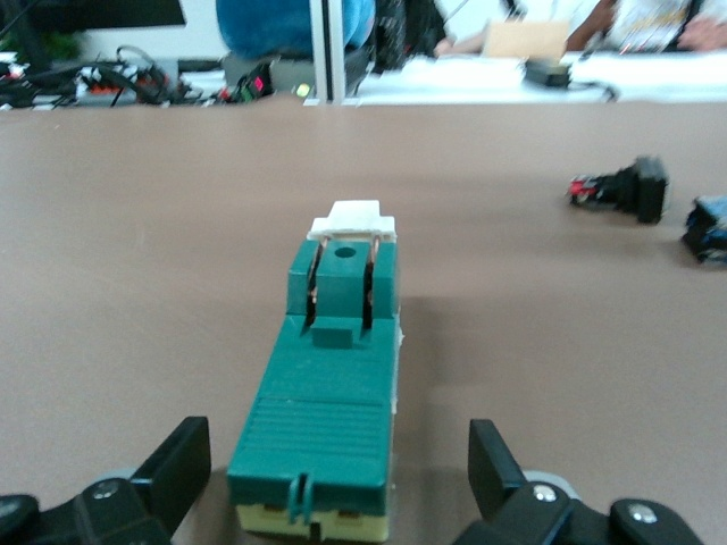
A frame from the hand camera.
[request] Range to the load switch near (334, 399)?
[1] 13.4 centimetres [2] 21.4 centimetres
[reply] [1]
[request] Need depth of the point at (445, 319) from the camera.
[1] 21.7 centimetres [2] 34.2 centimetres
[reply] [1]
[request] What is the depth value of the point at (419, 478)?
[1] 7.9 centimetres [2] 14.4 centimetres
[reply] [2]
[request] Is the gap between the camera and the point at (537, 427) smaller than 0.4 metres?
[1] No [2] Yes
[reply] [2]
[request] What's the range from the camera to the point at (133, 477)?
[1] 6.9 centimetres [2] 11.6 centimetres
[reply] [2]
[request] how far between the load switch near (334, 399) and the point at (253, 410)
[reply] 2.4 centimetres.
